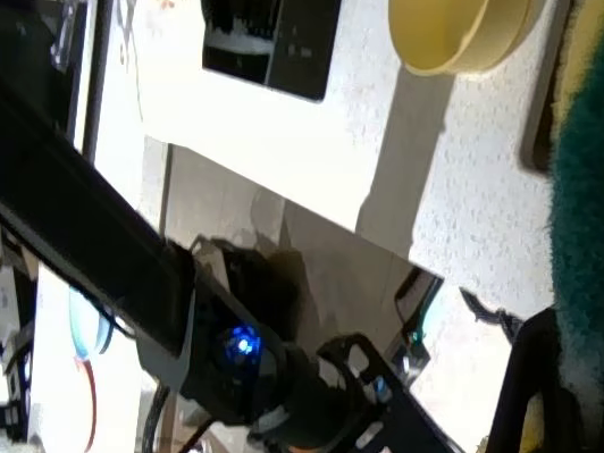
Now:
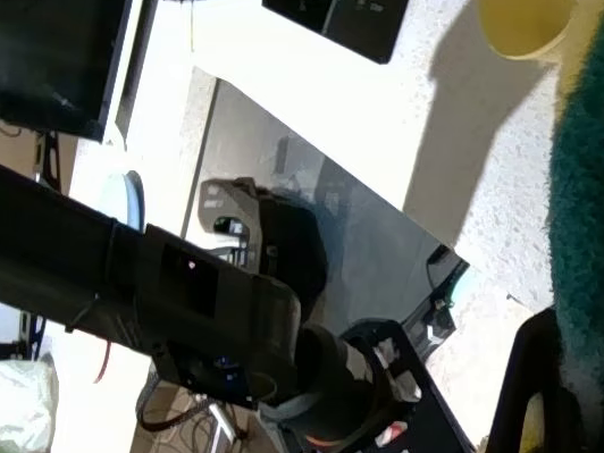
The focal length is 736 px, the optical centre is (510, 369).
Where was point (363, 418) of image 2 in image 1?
[342, 422]
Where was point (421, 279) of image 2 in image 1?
[391, 315]
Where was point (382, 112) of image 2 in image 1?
[325, 145]
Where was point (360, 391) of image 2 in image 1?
[335, 398]
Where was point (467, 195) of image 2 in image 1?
[413, 208]
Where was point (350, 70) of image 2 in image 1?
[293, 114]
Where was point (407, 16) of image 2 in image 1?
[334, 56]
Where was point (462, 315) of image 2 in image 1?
[435, 344]
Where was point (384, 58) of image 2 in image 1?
[319, 96]
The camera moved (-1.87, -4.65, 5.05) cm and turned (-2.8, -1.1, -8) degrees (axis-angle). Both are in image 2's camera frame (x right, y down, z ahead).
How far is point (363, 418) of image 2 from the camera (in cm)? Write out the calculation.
Match in image 1: (342, 422)
Lens distortion: small
With the camera's turn undone = (342, 422) rotated by (2.8, 1.1, 8) degrees = (354, 363)
Shift in y = 363 − 418 = -55 px
Pixels from centre = 363 − 369 = -6 px
Depth = (focal length × move down − pixels from centre × move ahead) / shift = (736 × (-4.65) − (-6) × 5.05) / (-55) = (-3422.4 − (-30.3)) / (-55) = -3392.1 / (-55) = 61.7 cm
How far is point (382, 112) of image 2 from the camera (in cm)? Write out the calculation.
Match in image 1: (325, 145)
Lens distortion: small
With the camera's turn undone = (325, 145) rotated by (2.8, 1.1, 8) degrees = (373, 83)
Shift in y = 83 − 112 = -29 px
Pixels from centre = 83 − 369 = -286 px
Depth = (focal length × move down − pixels from centre × move ahead) / shift = (736 × (-4.65) − (-286) × 5.05) / (-29) = (-3422.4 − (-1444.3)) / (-29) = -1978.1 / (-29) = 68.2 cm
